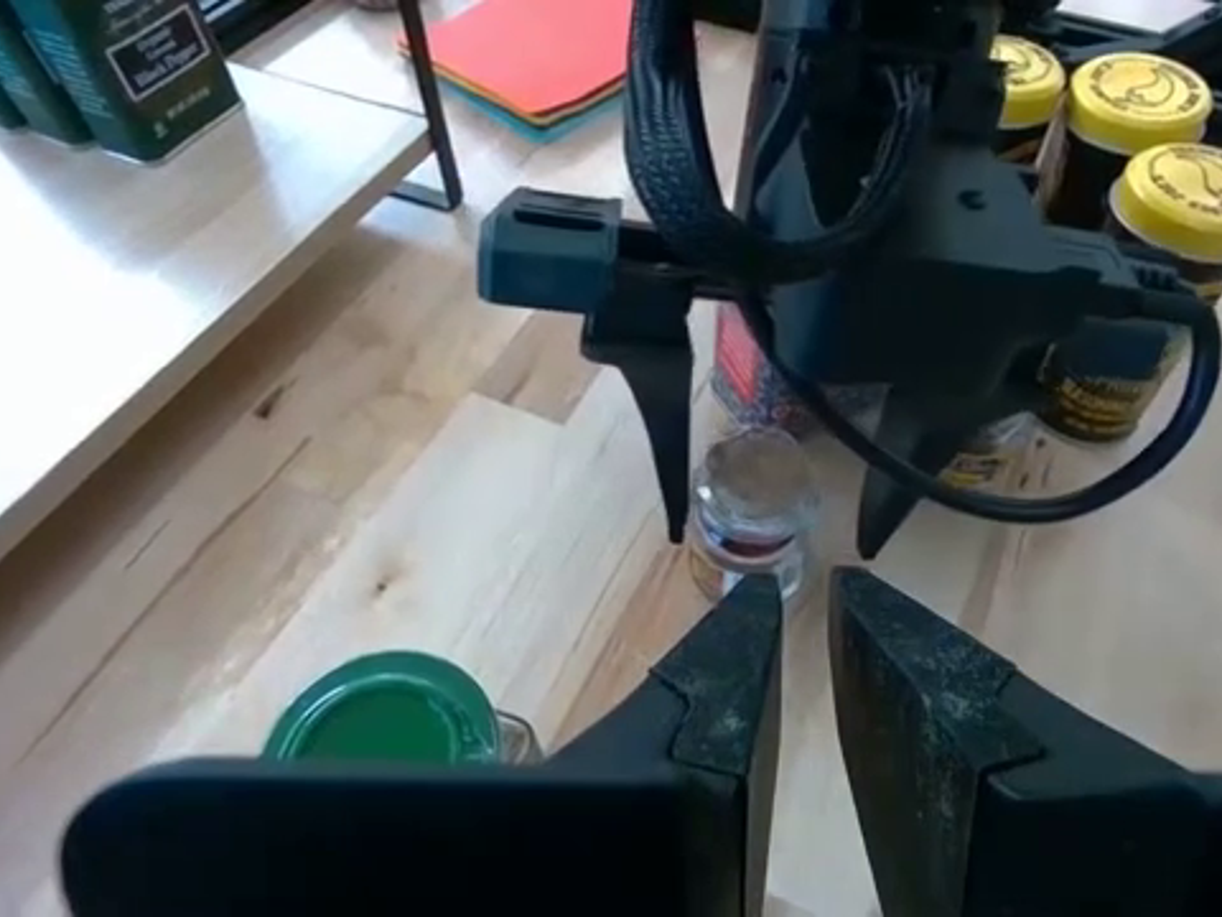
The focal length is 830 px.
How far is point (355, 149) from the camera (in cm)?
36.4
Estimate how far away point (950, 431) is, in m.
0.23
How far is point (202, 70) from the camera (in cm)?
35.4
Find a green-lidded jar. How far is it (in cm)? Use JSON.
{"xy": [383, 714], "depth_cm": 15.4}
